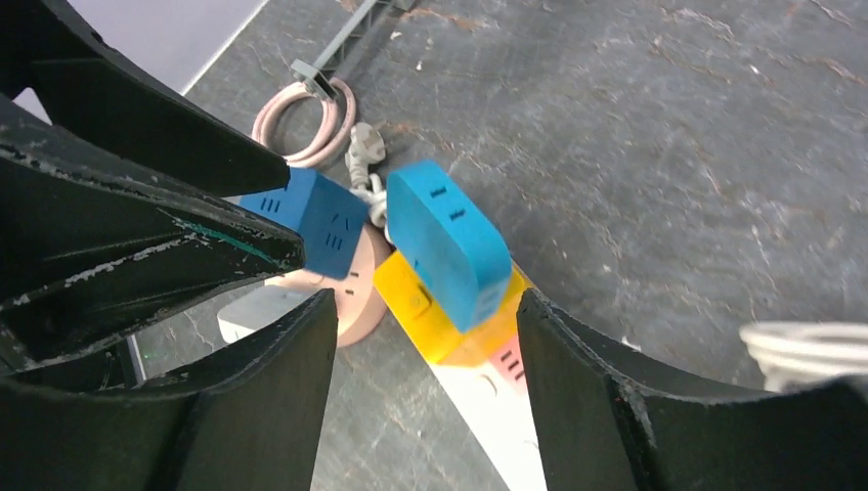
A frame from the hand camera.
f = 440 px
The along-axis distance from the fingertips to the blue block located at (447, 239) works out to 2 cm.
